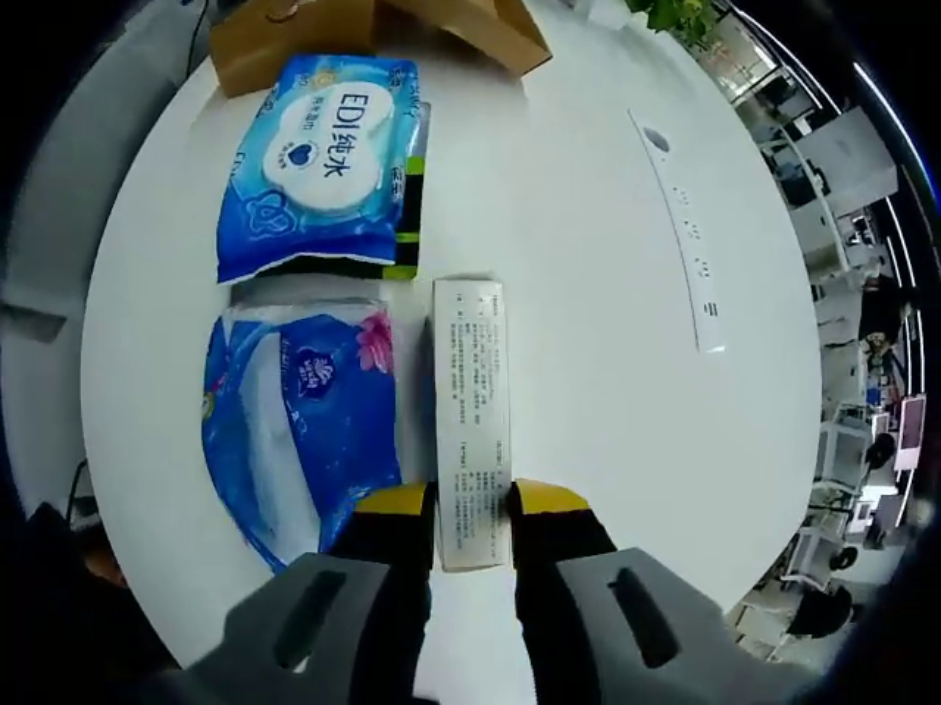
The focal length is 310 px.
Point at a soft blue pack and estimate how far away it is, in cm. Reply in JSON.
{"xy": [306, 426], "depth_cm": 9.8}
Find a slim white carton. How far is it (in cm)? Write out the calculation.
Location: (471, 441)
Endpoints: (436, 425), (509, 424)
Size in pixels = sqrt((509 - 436)^2 + (425 - 424)^2) = 73 px
True size ≈ 2.7 cm
Depth = focal length * true size / size in pixels = 310 * 2.7 / 73 = 11.5 cm
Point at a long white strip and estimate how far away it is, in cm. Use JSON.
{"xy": [680, 228], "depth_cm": 23.7}
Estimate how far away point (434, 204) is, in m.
0.183
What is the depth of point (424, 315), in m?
0.173
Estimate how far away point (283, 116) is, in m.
0.128
